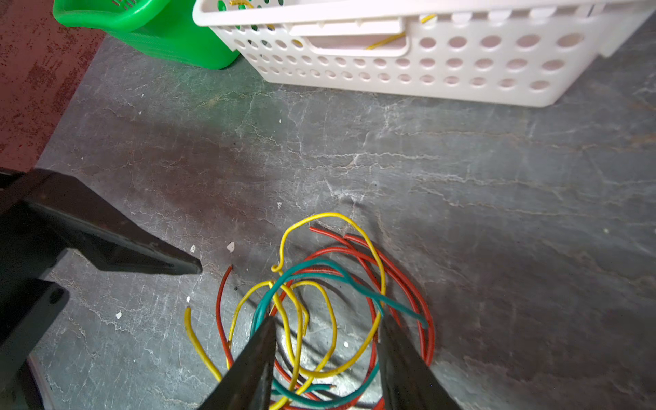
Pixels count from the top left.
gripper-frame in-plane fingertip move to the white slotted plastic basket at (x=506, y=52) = right 0.091 m and up 0.099 m
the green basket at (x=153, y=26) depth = 0.200 m
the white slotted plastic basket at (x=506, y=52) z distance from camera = 0.116 m
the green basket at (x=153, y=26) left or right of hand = left
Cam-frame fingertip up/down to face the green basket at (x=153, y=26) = up
